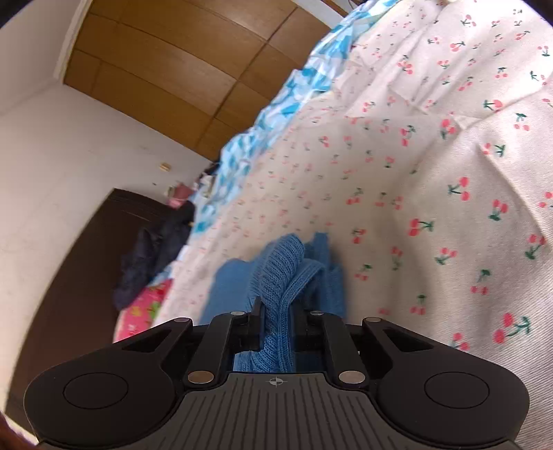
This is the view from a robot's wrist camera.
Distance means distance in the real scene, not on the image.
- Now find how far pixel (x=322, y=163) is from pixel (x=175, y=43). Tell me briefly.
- The distance of pixel (x=175, y=43) from pixel (x=322, y=163) is about 214.8 centimetres.
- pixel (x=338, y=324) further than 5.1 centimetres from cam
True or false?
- true
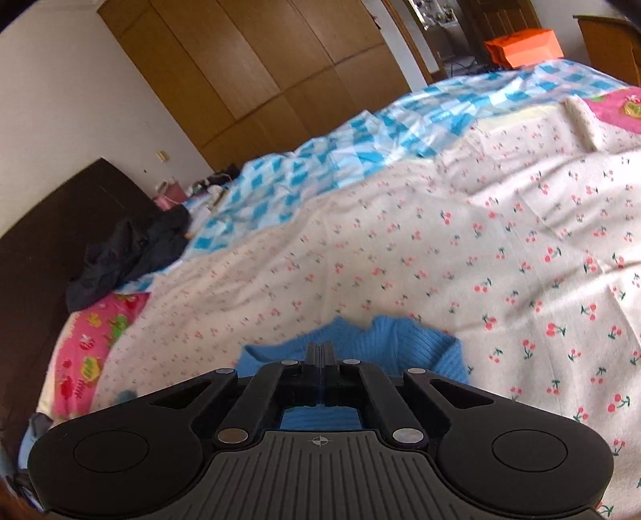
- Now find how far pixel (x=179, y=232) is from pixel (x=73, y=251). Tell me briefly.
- The distance of pixel (x=73, y=251) from pixel (x=179, y=232) is about 49.6 centimetres.
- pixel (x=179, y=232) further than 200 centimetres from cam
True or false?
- false
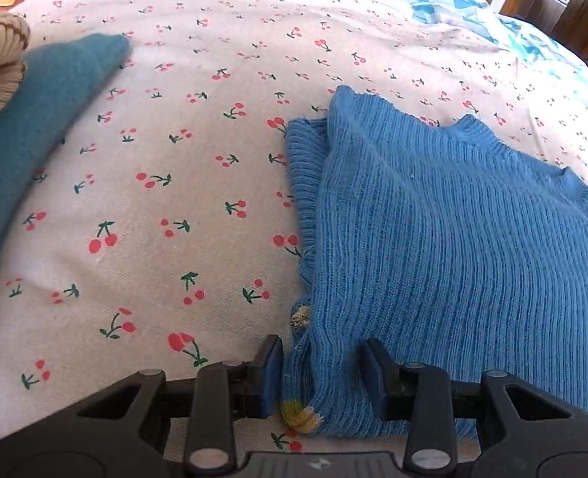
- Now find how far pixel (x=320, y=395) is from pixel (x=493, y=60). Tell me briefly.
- The distance of pixel (x=493, y=60) from pixel (x=320, y=395) is about 44.8 centimetres.
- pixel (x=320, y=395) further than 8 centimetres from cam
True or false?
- true
